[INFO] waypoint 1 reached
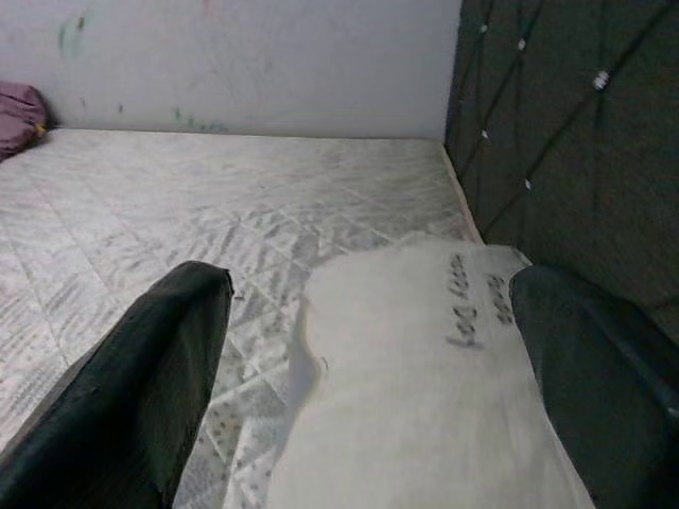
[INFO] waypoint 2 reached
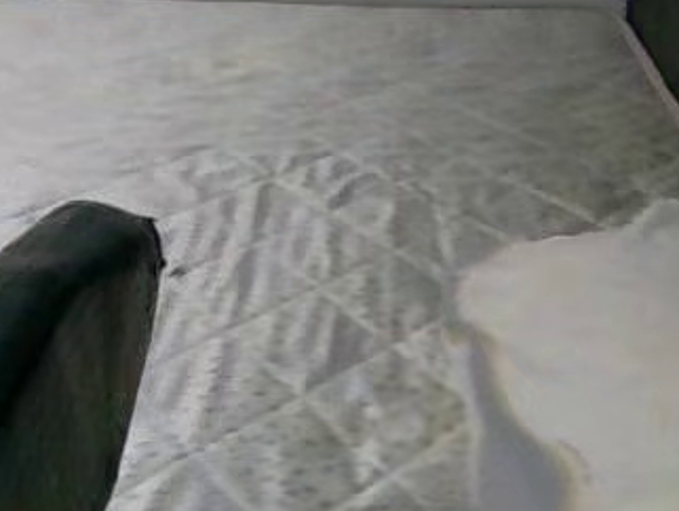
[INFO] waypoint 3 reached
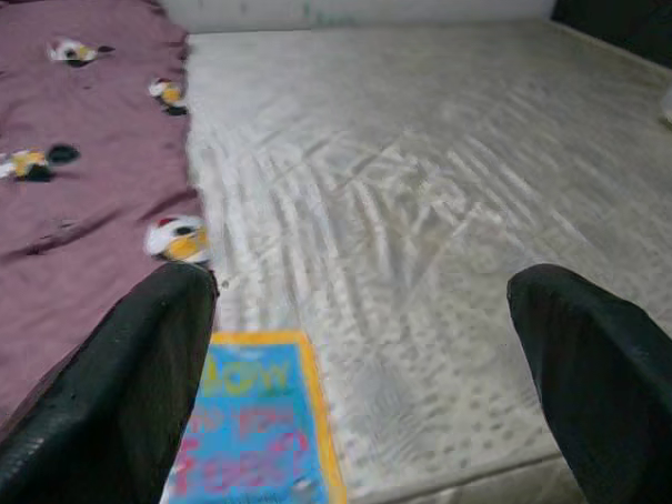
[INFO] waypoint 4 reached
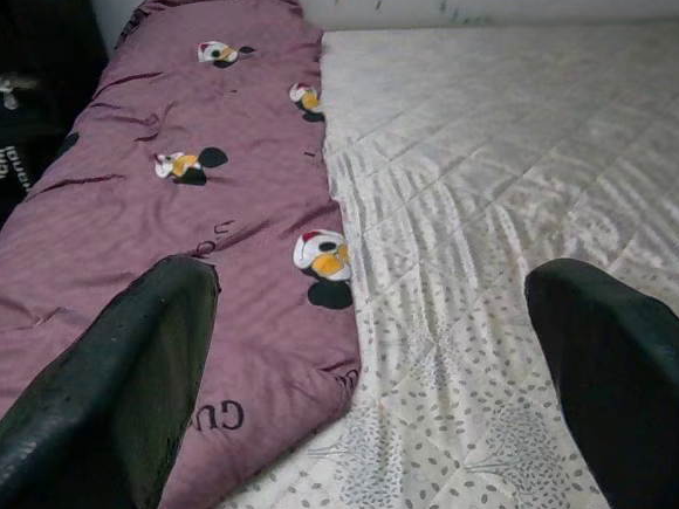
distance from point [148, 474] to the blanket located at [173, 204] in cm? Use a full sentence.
The distance of point [148, 474] from the blanket located at [173, 204] is about 66.9 cm.
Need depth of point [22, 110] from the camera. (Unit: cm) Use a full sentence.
The camera's distance to point [22, 110] comes out to 107.8 cm.
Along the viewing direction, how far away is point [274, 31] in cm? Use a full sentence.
Point [274, 31] lies at roughly 113.6 cm from the camera.
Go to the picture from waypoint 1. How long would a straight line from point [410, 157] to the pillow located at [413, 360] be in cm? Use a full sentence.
Between point [410, 157] and the pillow located at [413, 360], the distance is 87.3 cm.
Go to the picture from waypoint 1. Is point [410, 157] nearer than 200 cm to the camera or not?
Yes.
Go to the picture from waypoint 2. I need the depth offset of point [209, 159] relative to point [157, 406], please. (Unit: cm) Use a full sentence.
From the camera, point [209, 159] is more distant than point [157, 406] by 28.7 cm.
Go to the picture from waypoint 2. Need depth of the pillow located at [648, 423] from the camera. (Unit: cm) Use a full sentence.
The depth of the pillow located at [648, 423] is 44.7 cm.
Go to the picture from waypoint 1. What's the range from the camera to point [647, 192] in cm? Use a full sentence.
The distance from the camera to point [647, 192] is 36.1 cm.
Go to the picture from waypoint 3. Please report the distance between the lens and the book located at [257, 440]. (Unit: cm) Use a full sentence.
The picture puts the book located at [257, 440] at a depth of 37.2 cm.
